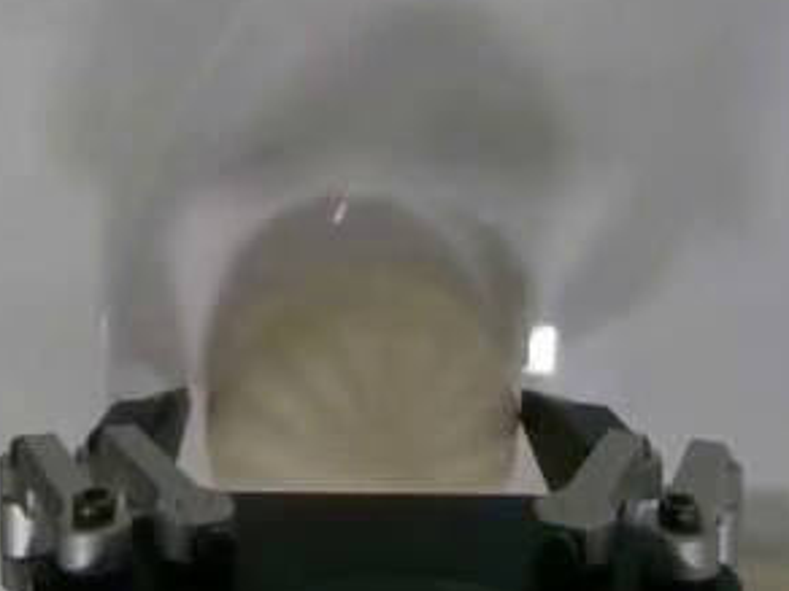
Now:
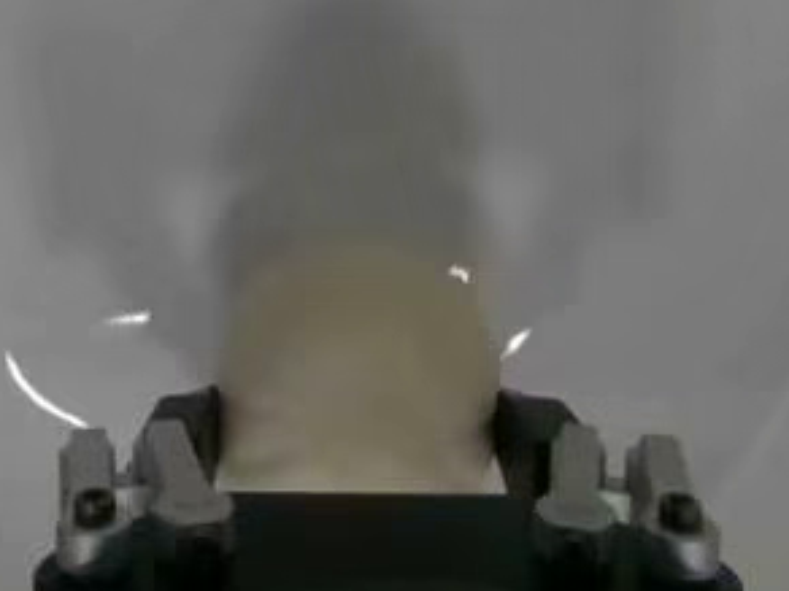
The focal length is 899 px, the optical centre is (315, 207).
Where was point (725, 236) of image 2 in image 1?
out of view
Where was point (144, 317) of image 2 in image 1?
hidden
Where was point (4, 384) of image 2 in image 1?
out of view
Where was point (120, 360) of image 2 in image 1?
out of view
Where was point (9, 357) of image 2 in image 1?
hidden
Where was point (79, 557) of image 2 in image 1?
on the gripper
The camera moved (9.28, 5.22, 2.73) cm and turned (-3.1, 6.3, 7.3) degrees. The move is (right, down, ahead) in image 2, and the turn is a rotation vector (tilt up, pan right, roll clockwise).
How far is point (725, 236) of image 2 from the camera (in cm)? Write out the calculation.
Same point in image 1: out of view, so can't triangulate
Depth ≈ 24.5 cm
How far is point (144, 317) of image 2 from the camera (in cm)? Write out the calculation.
Same point in image 1: hidden, so can't triangulate
Depth ≈ 23.7 cm
